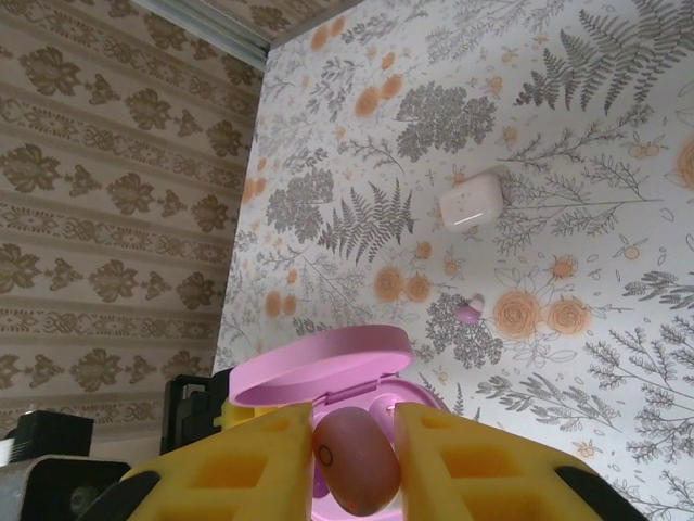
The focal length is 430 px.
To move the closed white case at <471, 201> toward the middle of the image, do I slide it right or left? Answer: left
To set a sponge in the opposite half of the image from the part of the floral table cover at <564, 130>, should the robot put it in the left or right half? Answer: left
